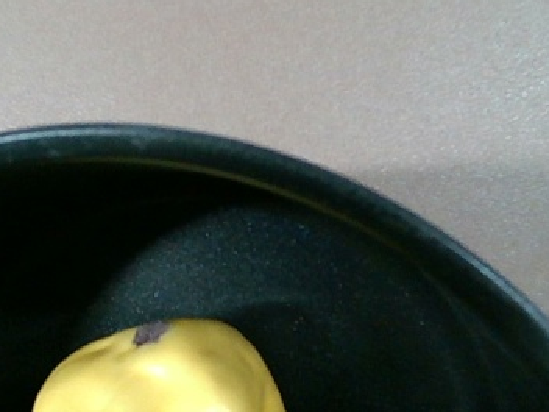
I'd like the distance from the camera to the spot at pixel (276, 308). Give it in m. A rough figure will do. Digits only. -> 0.15
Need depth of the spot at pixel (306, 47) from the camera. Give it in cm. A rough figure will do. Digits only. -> 16
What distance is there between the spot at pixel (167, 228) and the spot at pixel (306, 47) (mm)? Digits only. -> 59
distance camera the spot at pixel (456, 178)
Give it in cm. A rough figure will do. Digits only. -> 16
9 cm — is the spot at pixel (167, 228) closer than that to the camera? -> No
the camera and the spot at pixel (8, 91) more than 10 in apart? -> No
